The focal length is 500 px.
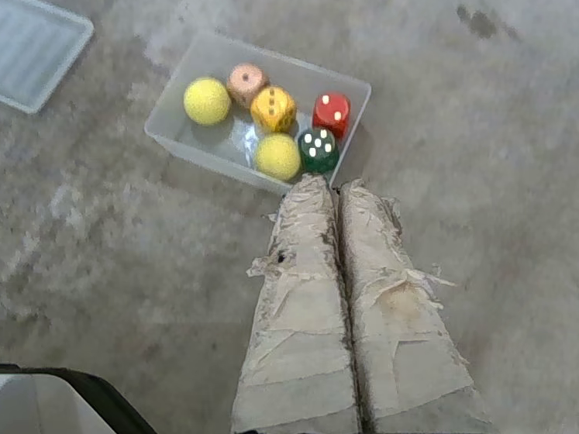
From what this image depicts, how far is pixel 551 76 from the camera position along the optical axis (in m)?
0.737

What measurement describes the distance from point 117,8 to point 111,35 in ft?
0.178

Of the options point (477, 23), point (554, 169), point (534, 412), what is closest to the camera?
point (534, 412)

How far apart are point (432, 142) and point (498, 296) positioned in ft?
0.754

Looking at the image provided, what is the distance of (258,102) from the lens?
27.13 inches

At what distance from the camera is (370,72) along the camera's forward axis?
2.470 feet

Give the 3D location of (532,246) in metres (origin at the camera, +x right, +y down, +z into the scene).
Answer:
(0.323, 0.039, 0.658)

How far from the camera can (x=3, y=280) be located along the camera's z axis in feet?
2.236

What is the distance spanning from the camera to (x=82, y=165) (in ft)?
2.393

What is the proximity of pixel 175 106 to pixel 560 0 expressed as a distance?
2.040ft

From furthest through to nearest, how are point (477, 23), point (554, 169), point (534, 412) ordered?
point (477, 23) → point (554, 169) → point (534, 412)

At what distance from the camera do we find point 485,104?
72.7cm

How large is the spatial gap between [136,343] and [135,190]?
21.6 centimetres

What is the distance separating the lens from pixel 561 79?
0.735 metres

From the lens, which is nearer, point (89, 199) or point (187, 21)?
point (89, 199)

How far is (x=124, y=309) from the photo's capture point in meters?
0.660

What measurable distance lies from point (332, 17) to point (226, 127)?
250 mm

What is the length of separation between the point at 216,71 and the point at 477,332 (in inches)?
20.48

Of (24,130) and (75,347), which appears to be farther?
(24,130)

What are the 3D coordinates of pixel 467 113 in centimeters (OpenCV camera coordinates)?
(25.8, -15.0, 72.4)

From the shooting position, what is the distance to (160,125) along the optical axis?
713mm

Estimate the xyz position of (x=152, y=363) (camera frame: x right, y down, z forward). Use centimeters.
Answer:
(-17.8, 18.8, 63.6)

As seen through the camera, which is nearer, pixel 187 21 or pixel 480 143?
pixel 480 143
